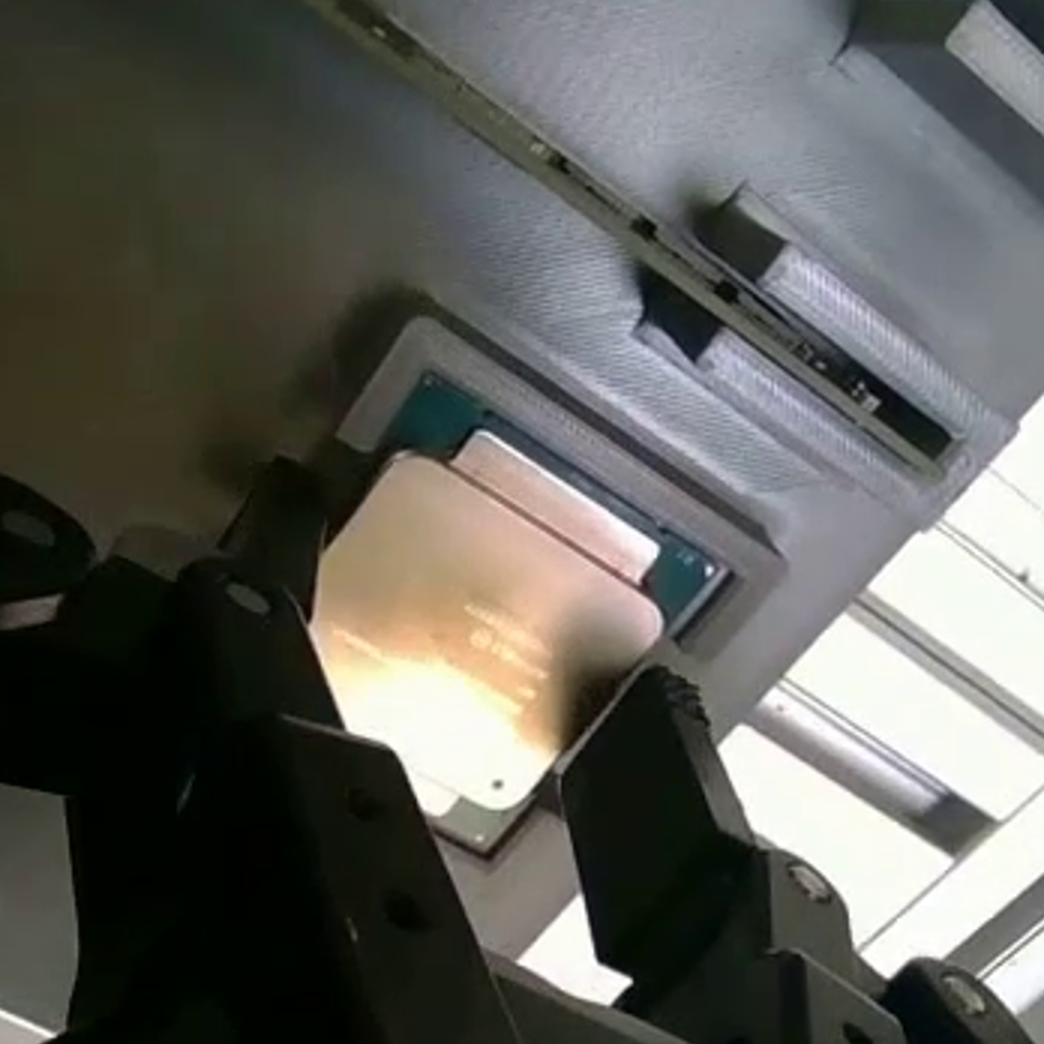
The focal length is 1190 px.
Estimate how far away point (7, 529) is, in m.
0.104
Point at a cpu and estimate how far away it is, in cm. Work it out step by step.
Pixel: (493, 634)
Edges: (331, 543), (575, 738)
Apparent size = √((575 − 331)² + (738 − 543)²) = 312 px
Real size ≈ 4.2 cm
Depth = focal length × real size / apparent size = 1190 × 4.2 / 312 = 16.0 cm
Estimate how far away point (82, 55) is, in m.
0.129
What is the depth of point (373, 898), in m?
0.079
